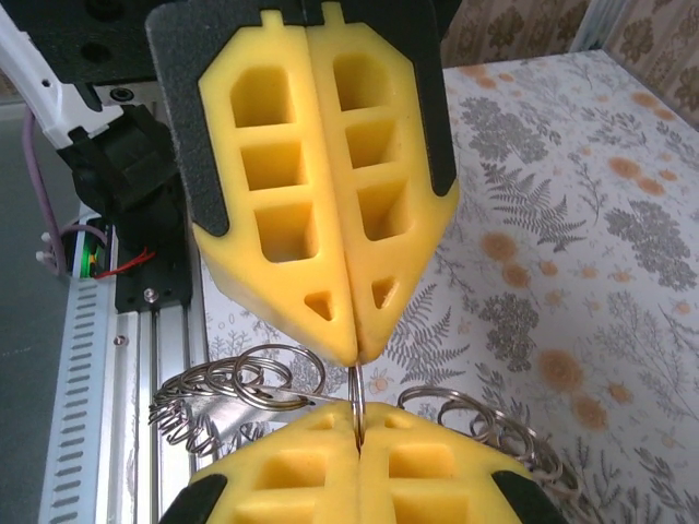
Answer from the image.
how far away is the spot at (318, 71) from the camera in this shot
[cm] 7.6 centimeters
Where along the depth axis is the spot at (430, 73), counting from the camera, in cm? 8.2 centimeters
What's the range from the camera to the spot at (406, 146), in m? 0.082 meters
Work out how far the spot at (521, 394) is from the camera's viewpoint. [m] 0.378 meters
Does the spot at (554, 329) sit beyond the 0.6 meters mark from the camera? No
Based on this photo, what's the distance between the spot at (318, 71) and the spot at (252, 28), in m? 0.013 meters
